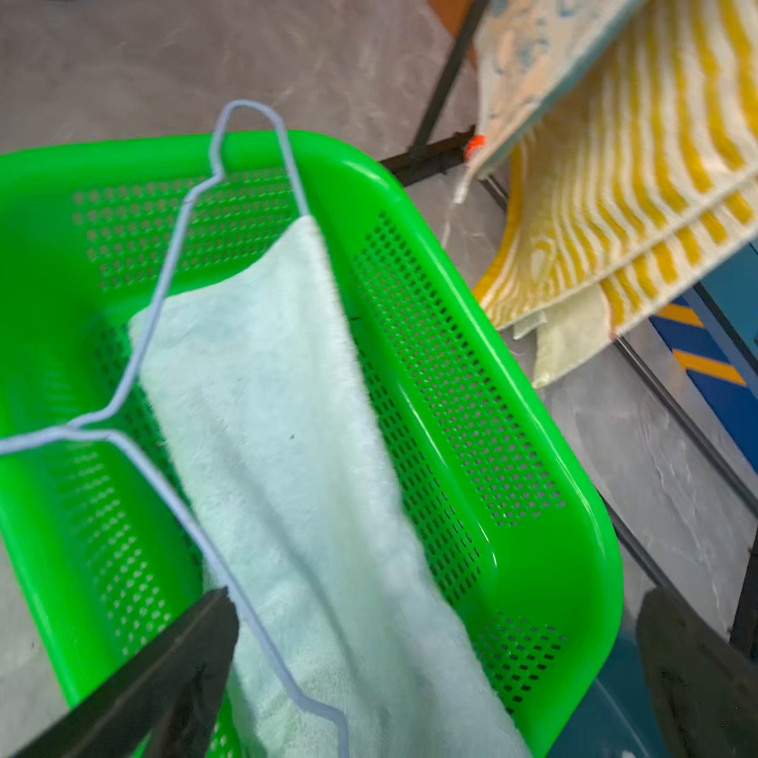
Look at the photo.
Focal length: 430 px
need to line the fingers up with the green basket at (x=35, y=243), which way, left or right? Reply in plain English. I'm going with left.
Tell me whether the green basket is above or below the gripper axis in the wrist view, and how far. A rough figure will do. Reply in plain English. Estimate: 0.04 m up.
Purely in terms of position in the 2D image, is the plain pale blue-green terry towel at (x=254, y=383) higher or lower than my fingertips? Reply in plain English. In the 2D image, the plain pale blue-green terry towel at (x=254, y=383) appears higher than the fingertips.
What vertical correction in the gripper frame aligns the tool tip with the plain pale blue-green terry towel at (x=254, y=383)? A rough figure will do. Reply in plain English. Go 0.04 m down.
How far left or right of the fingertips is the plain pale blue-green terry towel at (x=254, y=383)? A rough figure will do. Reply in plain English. Roughly 0.12 m left.
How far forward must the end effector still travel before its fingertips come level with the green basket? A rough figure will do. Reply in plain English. Still 0.17 m.
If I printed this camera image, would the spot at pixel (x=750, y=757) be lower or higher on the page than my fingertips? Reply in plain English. The spot at pixel (x=750, y=757) is lower in the camera image.
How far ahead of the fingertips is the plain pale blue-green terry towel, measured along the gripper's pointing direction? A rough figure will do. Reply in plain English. Still 0.18 m.
